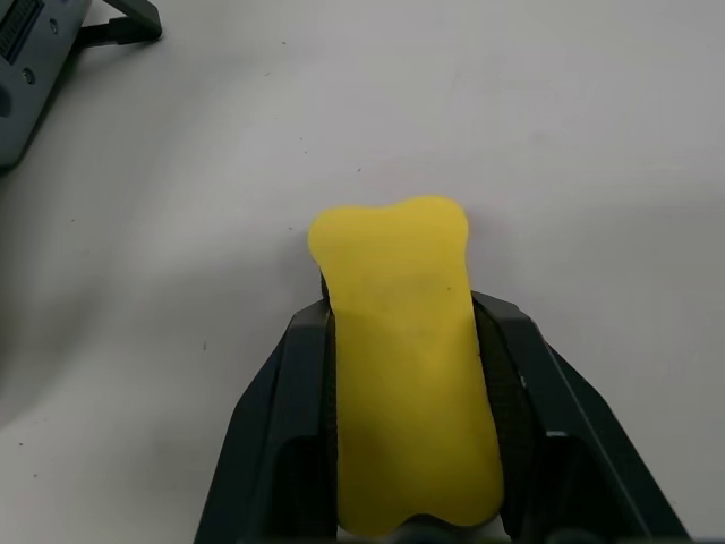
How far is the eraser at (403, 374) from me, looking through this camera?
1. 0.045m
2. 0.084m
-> 2. 0.084m
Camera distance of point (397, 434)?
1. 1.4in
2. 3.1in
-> 2. 3.1in
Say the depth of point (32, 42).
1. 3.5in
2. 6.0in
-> 2. 6.0in
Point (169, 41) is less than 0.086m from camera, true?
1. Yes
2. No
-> 2. No
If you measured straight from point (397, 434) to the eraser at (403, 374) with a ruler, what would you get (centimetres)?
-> 1.1cm.
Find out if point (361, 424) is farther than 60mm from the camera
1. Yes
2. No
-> 1. Yes
